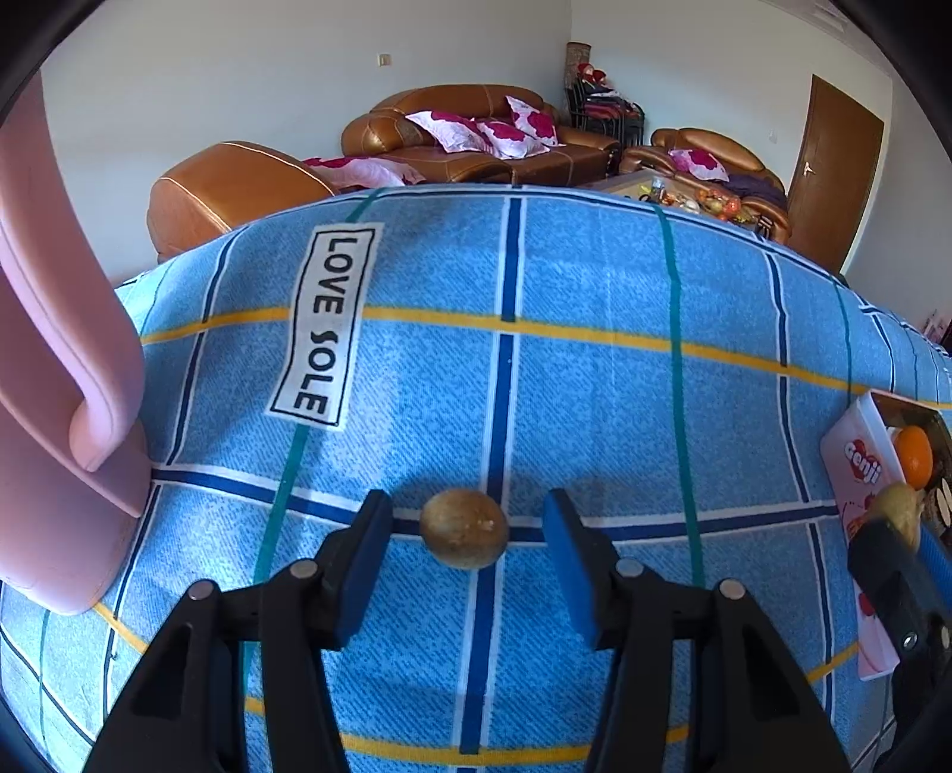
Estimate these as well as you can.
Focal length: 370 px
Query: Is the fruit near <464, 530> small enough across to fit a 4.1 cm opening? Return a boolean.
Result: true
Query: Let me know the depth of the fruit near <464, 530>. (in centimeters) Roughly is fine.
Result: It's roughly 10 cm from the lens.
